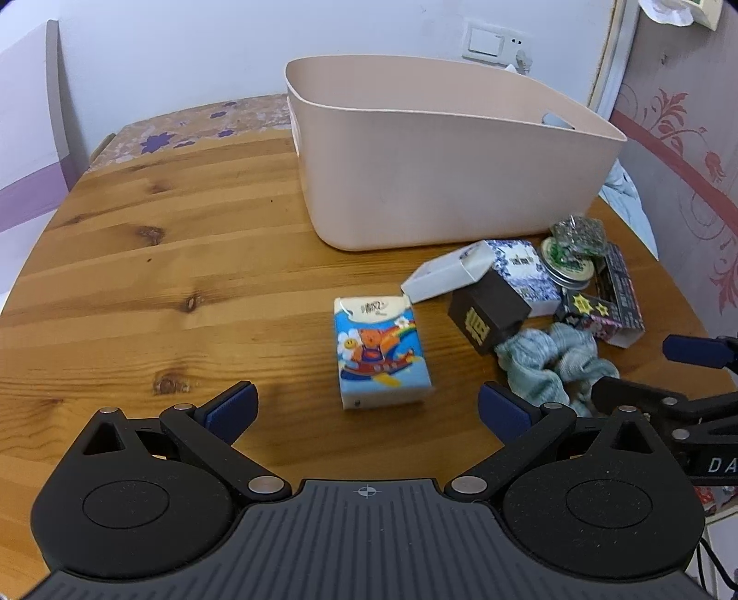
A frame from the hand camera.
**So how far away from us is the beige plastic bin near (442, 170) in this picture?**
Its depth is about 8.0 inches.

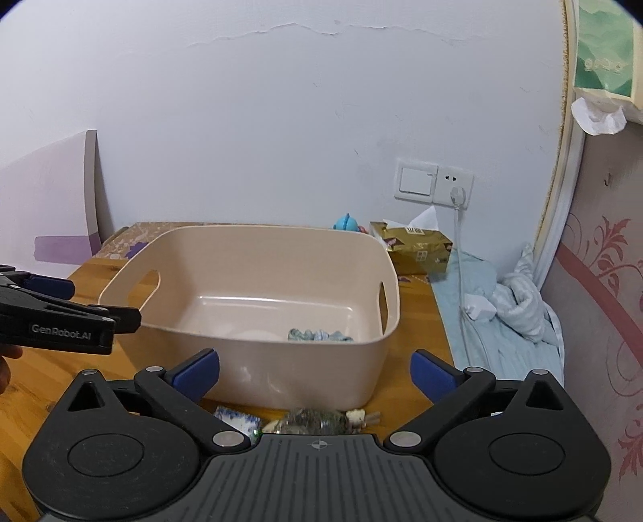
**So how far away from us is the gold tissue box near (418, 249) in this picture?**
Its depth is about 19.2 inches.

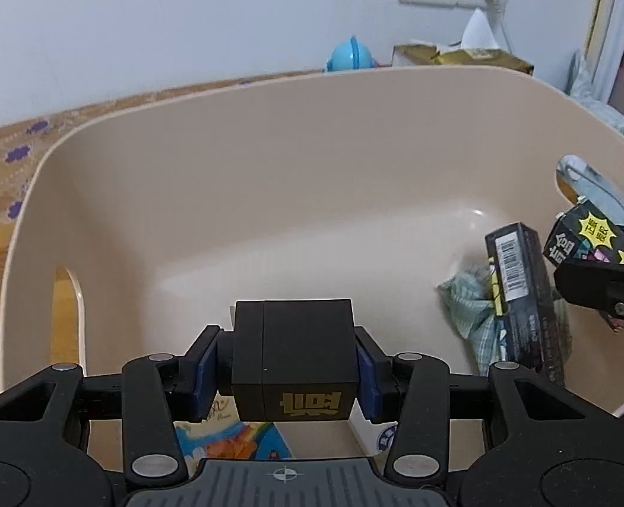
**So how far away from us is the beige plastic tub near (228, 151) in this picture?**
Its depth is about 9.2 inches.

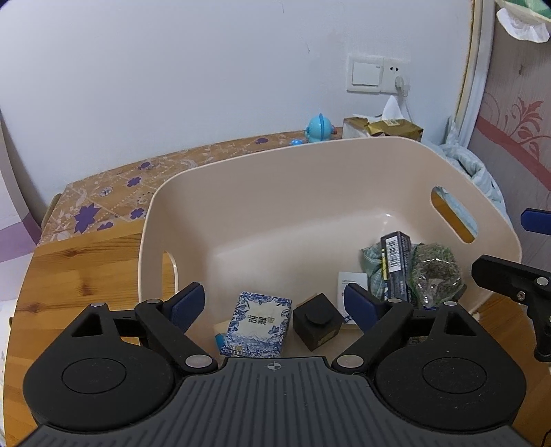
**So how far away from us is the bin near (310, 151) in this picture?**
Its depth is about 9.9 inches.

